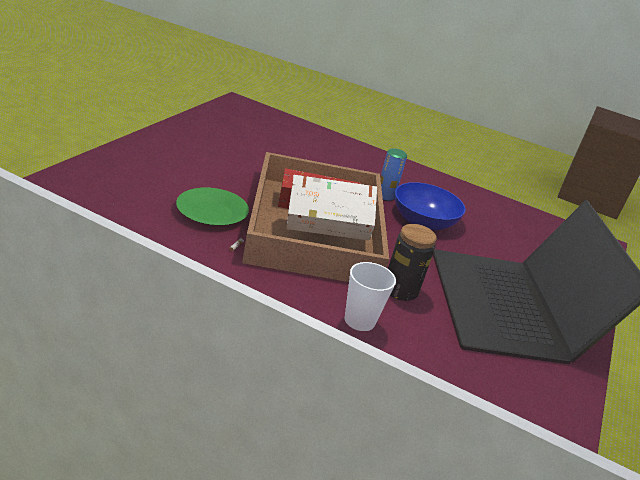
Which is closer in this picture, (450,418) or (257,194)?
(450,418)

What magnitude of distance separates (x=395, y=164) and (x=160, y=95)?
108.66 inches

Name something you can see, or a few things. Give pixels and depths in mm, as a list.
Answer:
- bowl [428,205]: 1729 mm
- jar [411,260]: 1312 mm

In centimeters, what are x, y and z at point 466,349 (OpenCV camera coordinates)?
(28.6, 21.4, 127.2)

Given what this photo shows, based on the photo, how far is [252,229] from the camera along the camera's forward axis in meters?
1.349

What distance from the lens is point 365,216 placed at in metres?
1.410

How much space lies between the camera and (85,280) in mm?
1123

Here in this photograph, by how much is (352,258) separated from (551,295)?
1.497 feet

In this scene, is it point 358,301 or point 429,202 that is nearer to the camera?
point 358,301

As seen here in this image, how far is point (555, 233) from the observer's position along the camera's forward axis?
1.524 m

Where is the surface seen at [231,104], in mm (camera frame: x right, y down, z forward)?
(-284, -434, 2087)

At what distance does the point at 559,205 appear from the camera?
3.860m

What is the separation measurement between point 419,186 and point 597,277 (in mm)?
541

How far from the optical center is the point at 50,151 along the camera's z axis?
126.31 inches

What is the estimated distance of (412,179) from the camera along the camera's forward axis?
188.3 centimetres

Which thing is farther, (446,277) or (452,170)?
(452,170)

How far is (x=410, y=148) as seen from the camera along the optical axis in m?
4.141

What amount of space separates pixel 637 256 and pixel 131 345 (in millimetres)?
3125
